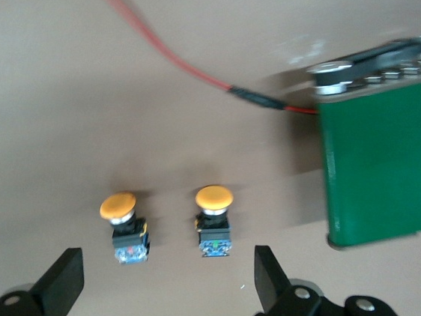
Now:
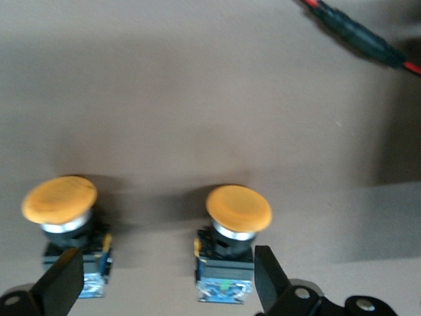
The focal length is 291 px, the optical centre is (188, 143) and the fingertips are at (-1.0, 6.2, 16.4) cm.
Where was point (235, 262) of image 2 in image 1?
[218, 229]
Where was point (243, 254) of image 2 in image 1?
[222, 224]
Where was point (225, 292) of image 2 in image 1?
[216, 249]
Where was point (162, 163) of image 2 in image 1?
[169, 179]
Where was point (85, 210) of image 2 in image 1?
[131, 209]
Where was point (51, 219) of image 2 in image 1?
[115, 215]
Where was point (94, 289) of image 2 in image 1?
[141, 255]
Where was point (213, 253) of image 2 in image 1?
[204, 225]
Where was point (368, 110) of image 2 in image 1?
[277, 132]
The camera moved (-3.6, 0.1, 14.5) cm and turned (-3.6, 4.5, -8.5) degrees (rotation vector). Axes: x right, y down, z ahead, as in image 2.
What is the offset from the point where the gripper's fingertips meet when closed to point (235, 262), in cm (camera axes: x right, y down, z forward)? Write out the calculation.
Match in image 1: (218, 229)
Lens distortion: small
Without the rotation = (218, 229) rotated by (3.6, -4.5, 8.5) degrees = (183, 211)
Shift in x = 183 - 235 = -52 px
Pixels from centre = 183 - 188 = -5 px
Depth = (focal length * move right - pixels from centre * move ahead) / shift = (291 * (-3.6) - (-5) * 14.5) / (-52) = (-1047.6 - (-72.5)) / (-52) = -975.1 / (-52) = 18.8 cm
Right of the camera = (x - centre x) * depth / focal length = (235 - 188) * 18.8 / 291 = 3.0 cm
Down from the camera = (y - centre y) * depth / focal length = (262 - 143) * 18.8 / 291 = 7.7 cm
From the fingertips = (right, down, depth) - fingertips = (3.0, 7.7, 18.8) - (-1.0, 6.2, 16.4) = (4.0, 1.5, 2.4) cm
Between the fingers? no
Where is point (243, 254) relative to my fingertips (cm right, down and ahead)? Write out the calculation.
Match in image 1: (222, 224)
Lens distortion: small
Without the rotation = (222, 224) rotated by (3.6, -4.5, 8.5) degrees = (188, 207)
Shift in x = 188 - 243 = -55 px
Pixels from centre = 188 - 188 = 0 px
Depth = (focal length * move right - pixels from centre * move ahead) / shift = (291 * (-3.6) - 0 * 14.5) / (-55) = (-1047.6 - 0) / (-55) = -1047.6 / (-55) = 19.0 cm
Right of the camera = (x - centre x) * depth / focal length = (243 - 188) * 19.0 / 291 = 3.6 cm
Down from the camera = (y - centre y) * depth / focal length = (254 - 143) * 19.0 / 291 = 7.2 cm
From the fingertips = (right, down, depth) - fingertips = (3.6, 7.2, 19.0) - (-1.0, 6.2, 16.4) = (4.6, 1.0, 2.6) cm
Between the fingers? no
